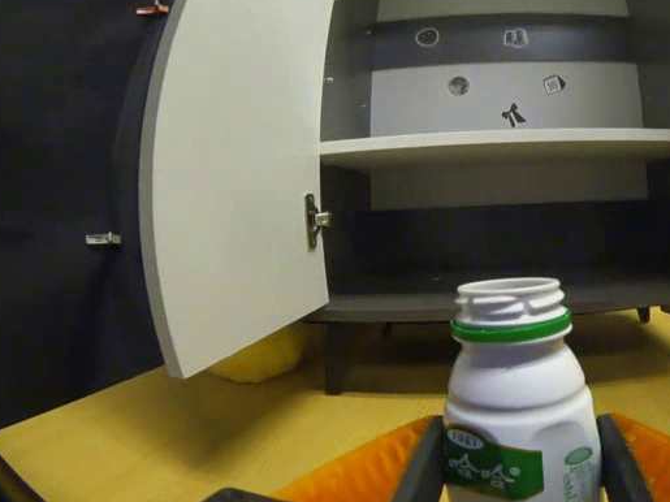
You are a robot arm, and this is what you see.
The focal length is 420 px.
Range to the bottle near column 524, row 455?
[A] 10.6 cm [B] 17.1 cm
A
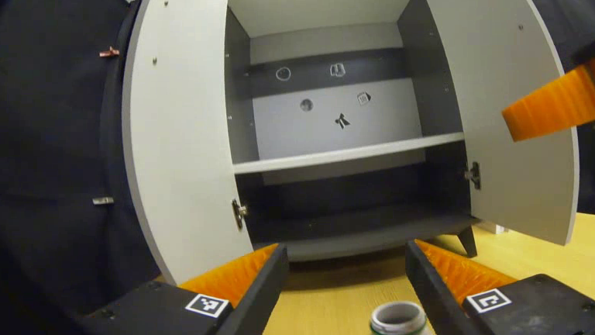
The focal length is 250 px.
Range to the spot at column 154, row 61?
[A] 39.6 cm [B] 23.4 cm
B
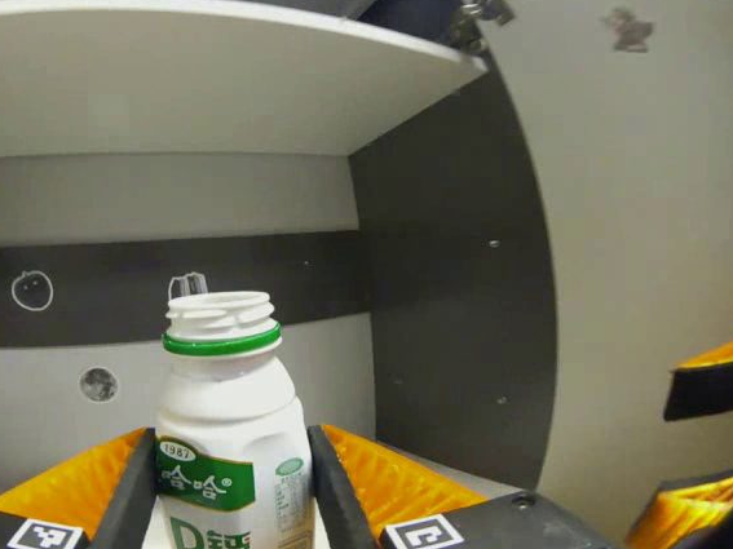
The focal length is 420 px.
Range to the white plastic bottle near column 233, row 487?
[A] 7.5 cm [B] 11.4 cm
B
